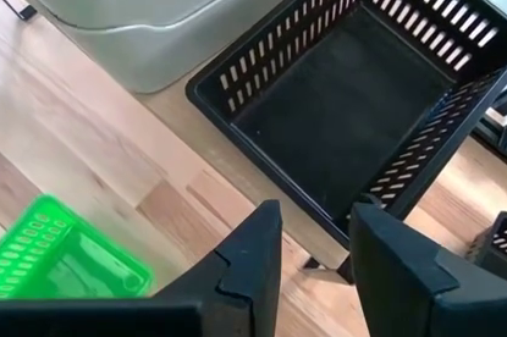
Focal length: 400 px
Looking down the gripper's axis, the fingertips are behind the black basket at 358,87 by 149 millimetres.
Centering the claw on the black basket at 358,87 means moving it 39 millimetres right and 4 millimetres up.
